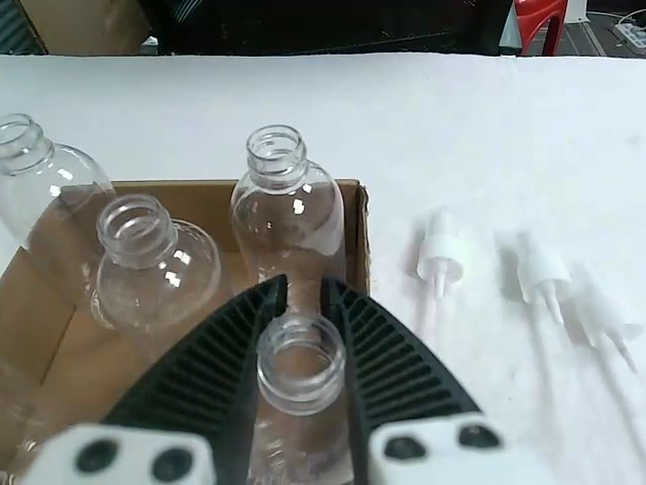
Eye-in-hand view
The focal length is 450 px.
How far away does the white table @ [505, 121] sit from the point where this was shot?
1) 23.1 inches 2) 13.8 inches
2

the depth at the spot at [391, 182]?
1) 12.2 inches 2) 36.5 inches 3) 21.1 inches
1

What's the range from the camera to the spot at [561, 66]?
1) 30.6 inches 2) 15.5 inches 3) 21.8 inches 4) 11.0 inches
2

